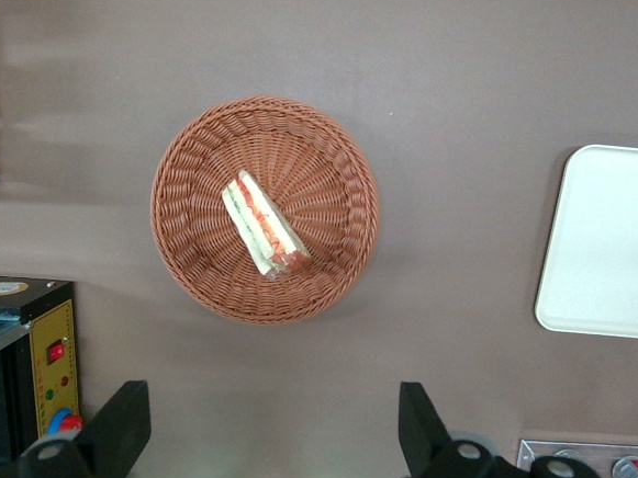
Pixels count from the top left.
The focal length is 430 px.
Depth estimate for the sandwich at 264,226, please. 50.5 cm
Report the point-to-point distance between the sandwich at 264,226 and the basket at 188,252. 14.4 cm
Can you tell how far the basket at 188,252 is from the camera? 58.3 cm
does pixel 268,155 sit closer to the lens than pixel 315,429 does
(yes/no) yes
